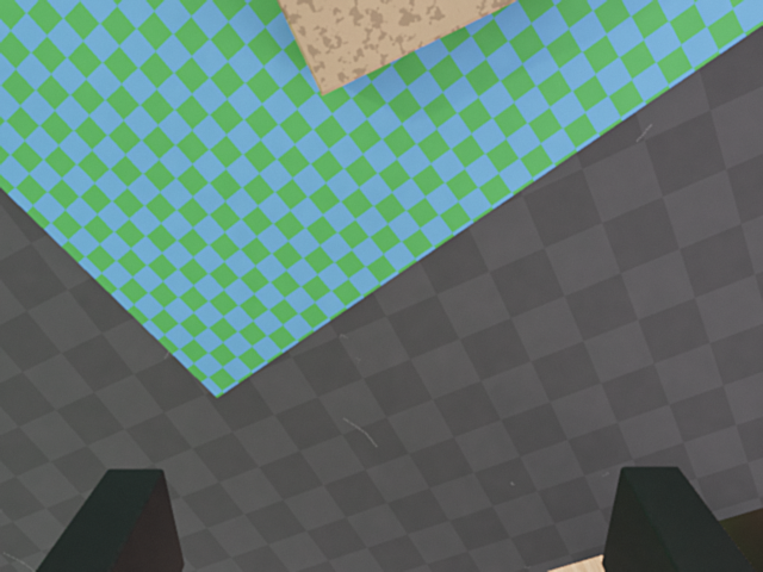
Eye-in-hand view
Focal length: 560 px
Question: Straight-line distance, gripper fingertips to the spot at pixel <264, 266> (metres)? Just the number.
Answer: 0.126

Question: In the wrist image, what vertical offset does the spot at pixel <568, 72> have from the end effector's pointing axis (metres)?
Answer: up by 0.065

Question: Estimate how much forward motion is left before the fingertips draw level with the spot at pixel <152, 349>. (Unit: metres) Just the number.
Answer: 0.121

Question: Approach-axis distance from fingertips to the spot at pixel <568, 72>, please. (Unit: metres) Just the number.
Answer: 0.114

